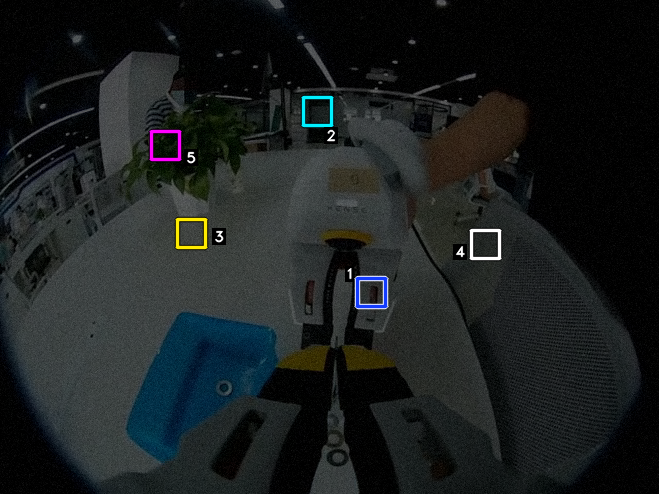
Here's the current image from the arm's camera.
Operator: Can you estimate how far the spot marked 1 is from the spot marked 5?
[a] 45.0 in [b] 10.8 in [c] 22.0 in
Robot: [c] 22.0 in
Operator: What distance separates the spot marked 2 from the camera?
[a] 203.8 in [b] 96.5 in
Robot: [a] 203.8 in
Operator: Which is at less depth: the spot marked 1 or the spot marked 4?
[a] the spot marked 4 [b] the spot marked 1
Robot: [b] the spot marked 1
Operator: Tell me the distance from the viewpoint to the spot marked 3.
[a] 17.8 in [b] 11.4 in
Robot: [a] 17.8 in
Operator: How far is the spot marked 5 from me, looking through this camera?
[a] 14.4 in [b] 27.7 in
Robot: [a] 14.4 in
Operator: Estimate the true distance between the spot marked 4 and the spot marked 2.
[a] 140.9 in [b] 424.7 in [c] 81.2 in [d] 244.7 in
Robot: [d] 244.7 in
